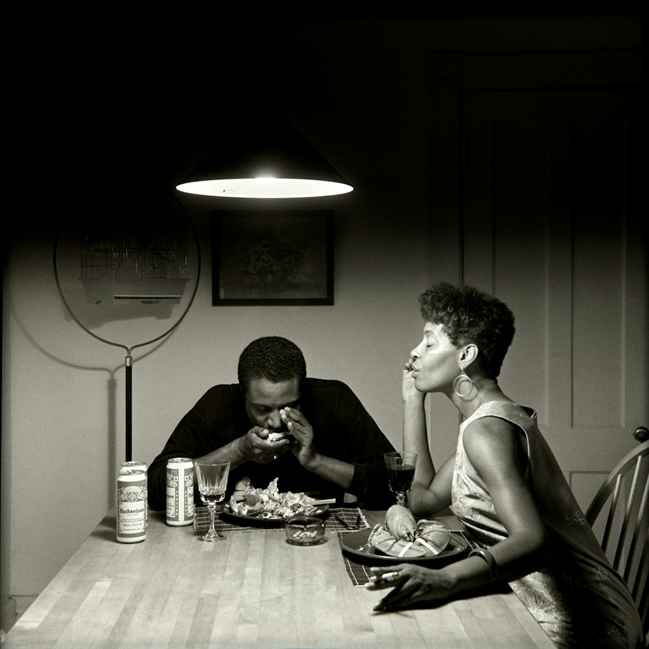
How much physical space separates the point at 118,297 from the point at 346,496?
118cm

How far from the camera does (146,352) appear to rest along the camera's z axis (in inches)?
114

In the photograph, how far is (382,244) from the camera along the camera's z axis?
9.39 ft

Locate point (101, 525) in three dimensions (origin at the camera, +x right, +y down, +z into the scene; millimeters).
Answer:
(-524, 471, 1718)

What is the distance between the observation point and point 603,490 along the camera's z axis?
5.97ft

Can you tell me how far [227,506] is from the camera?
1786 millimetres

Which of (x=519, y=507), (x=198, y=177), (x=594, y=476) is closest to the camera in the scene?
(x=519, y=507)

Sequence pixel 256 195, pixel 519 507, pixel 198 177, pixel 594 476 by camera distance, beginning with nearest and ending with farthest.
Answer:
pixel 519 507 → pixel 198 177 → pixel 256 195 → pixel 594 476

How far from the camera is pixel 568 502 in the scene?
1.54m

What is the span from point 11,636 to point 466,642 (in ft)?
2.22

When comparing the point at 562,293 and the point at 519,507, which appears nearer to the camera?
the point at 519,507

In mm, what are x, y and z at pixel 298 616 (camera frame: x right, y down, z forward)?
(-42, 468, 1171)

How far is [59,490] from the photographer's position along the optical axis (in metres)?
2.94

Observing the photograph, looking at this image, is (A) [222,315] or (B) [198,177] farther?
(A) [222,315]

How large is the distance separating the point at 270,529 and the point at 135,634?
59cm

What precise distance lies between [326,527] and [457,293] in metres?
0.63

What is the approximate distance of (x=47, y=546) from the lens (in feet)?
9.58

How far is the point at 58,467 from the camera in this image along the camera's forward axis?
2926 millimetres

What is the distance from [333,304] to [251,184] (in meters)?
0.91

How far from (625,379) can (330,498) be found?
1503 mm

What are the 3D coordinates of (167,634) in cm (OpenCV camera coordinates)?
(-24, 47, 111)

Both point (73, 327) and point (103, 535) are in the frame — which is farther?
point (73, 327)

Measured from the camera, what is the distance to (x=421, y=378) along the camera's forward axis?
1750 mm
